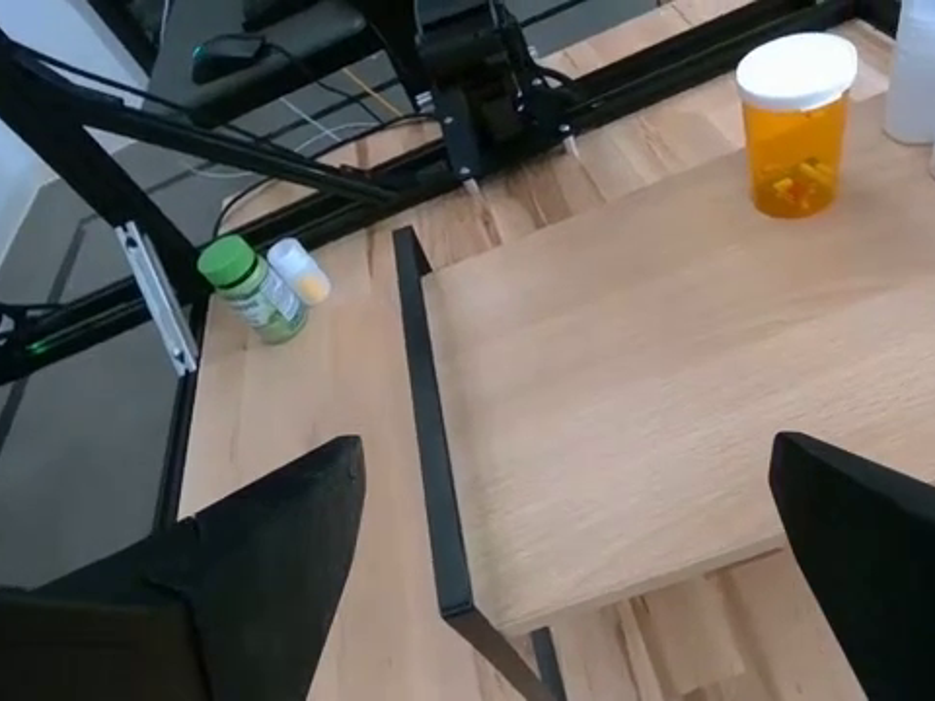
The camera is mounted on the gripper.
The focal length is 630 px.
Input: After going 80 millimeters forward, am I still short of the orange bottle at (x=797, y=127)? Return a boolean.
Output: true
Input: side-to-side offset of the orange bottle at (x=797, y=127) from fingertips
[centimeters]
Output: Estimate: 10.2 centimeters right.
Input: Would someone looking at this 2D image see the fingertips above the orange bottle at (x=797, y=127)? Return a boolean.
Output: False.
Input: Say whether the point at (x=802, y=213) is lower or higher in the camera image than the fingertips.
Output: In the camera image, the point at (x=802, y=213) appears higher than the fingertips.
